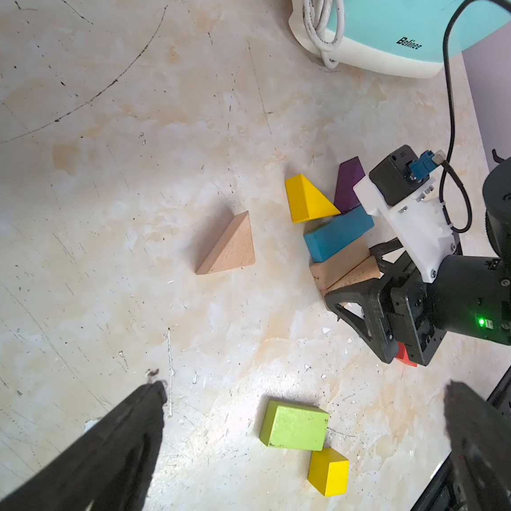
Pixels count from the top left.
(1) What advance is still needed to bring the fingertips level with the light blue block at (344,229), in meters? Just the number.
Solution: 0.221
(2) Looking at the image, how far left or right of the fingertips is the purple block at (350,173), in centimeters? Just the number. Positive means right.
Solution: 5.7
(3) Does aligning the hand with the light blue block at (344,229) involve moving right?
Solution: yes
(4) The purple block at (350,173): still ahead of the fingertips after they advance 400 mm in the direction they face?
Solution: no
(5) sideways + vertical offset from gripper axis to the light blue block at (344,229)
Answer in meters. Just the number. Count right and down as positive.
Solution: 0.050, 0.052
